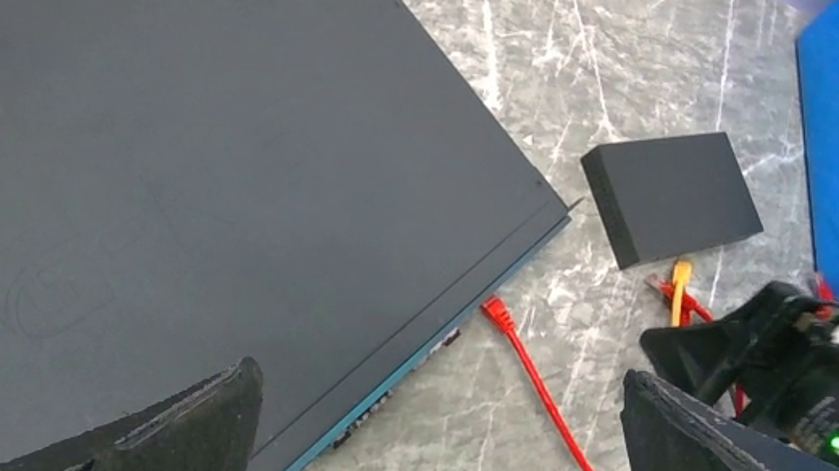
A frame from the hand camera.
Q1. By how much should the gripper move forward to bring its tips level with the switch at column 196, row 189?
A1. Still 0.179 m.

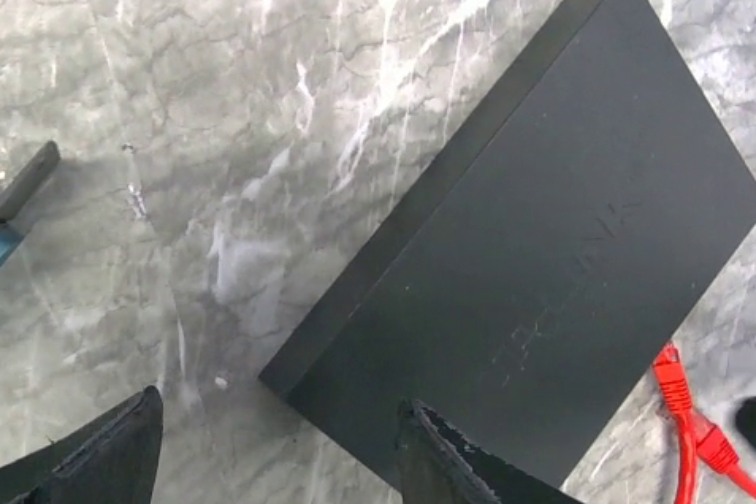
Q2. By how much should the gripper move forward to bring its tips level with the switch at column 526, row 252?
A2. Still 0.054 m.

